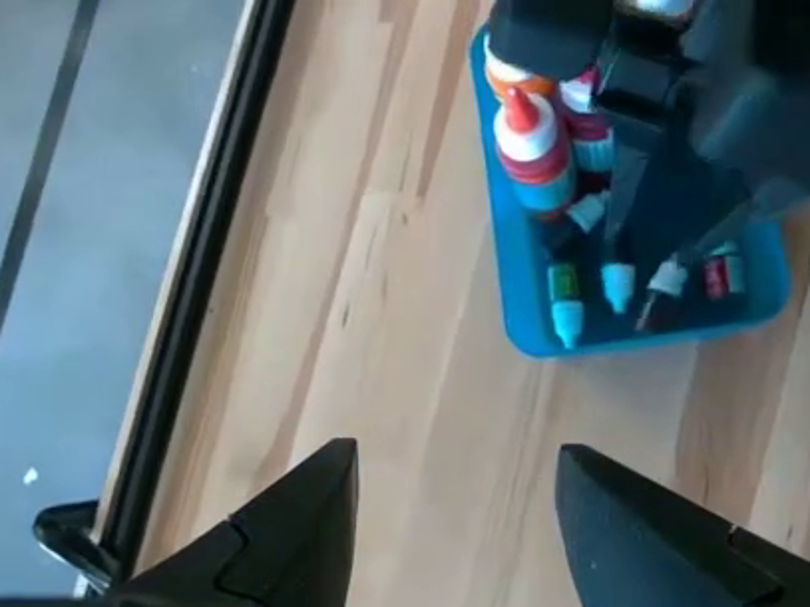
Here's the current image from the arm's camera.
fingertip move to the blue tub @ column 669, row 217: Right: 13.3 cm; up: 1.0 cm; forward: 26.6 cm.
